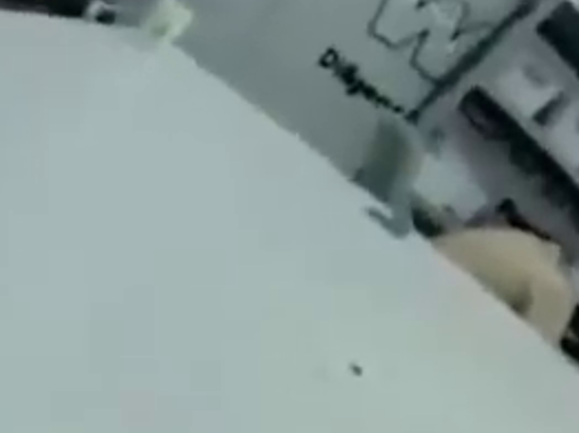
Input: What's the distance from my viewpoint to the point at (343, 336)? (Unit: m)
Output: 0.33
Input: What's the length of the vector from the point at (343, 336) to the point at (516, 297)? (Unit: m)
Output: 1.11
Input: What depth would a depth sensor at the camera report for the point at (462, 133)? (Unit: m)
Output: 2.43
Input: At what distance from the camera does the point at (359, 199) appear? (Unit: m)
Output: 0.77
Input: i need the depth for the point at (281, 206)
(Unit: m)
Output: 0.50
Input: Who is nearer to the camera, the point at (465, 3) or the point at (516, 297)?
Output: point at (516, 297)
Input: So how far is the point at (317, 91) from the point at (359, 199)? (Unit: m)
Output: 1.87
